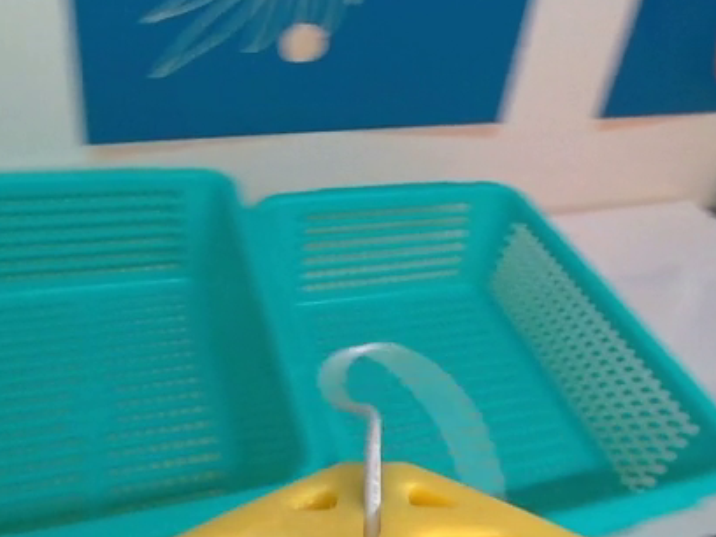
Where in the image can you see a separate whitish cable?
(416, 385)

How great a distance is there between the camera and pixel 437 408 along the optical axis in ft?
1.84

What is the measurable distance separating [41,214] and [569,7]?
52.7 cm

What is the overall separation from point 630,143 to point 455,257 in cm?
30.0

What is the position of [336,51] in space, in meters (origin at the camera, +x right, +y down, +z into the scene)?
(-0.020, -0.194, 0.610)

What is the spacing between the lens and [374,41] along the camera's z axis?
61.7 cm

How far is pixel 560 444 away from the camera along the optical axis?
54.7cm

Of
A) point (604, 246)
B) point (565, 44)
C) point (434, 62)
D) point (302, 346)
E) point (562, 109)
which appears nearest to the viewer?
point (302, 346)

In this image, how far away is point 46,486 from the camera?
18.19 inches

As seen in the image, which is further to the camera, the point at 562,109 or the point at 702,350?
the point at 562,109

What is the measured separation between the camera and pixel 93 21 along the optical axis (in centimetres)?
52.5

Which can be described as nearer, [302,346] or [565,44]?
[302,346]

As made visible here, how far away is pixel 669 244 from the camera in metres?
0.82

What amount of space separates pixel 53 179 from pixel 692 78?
0.69m

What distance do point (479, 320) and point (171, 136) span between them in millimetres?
328

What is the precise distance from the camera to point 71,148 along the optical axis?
58.0cm

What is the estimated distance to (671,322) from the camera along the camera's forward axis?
69.6 cm

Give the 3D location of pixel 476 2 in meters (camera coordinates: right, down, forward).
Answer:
(0.110, -0.247, 0.629)
